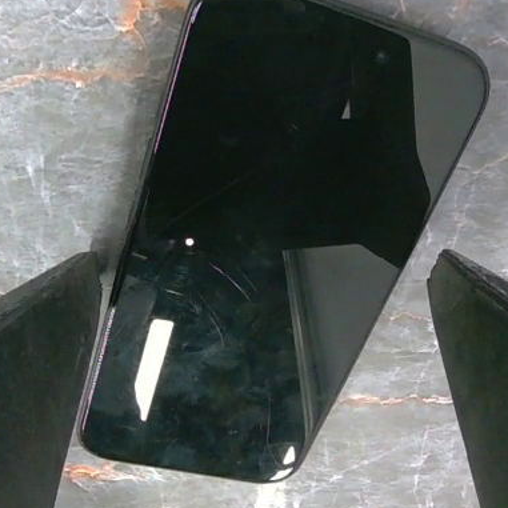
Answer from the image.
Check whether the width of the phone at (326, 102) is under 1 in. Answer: No
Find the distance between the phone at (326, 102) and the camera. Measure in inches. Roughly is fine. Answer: Around 5 in
